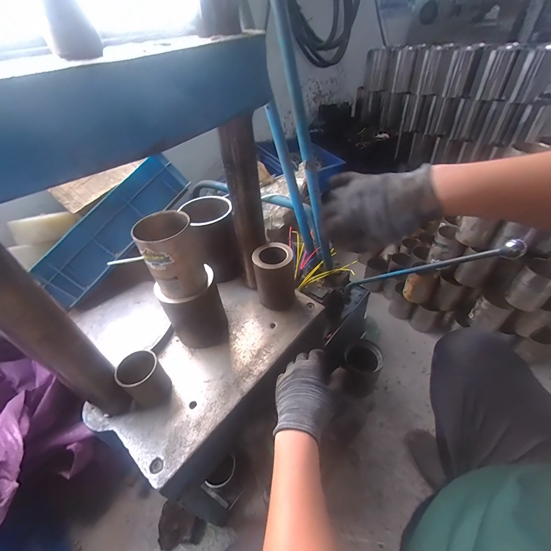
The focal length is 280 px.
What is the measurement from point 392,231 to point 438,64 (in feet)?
4.500

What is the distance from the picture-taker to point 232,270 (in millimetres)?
732

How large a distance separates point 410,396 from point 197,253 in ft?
2.614

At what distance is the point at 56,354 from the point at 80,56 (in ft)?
1.222

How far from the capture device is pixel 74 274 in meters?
0.652

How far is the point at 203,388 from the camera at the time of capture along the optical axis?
21.25 inches

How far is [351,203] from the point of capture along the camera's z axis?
1.221 ft

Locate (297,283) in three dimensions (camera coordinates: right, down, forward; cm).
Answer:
(6.6, 2.3, 83.9)

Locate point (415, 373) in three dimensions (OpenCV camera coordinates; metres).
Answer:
(0.481, 0.337, 0.963)

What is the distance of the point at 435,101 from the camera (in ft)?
4.271

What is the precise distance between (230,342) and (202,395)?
0.399ft

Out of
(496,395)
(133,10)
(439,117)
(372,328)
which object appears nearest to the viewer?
(496,395)

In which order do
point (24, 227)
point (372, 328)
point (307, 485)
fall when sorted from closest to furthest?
point (307, 485) < point (24, 227) < point (372, 328)

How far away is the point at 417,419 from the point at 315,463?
0.642 metres

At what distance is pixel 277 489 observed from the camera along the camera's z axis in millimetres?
357

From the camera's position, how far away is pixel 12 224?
0.684 metres

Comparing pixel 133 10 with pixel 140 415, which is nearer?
pixel 140 415

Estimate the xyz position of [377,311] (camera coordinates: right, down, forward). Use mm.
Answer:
(434, 153, 1193)

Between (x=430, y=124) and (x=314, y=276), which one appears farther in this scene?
(x=430, y=124)

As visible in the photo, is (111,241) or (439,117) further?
(439,117)

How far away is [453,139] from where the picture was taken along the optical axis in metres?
1.330

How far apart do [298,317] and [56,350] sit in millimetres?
437

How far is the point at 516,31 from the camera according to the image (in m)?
1.475
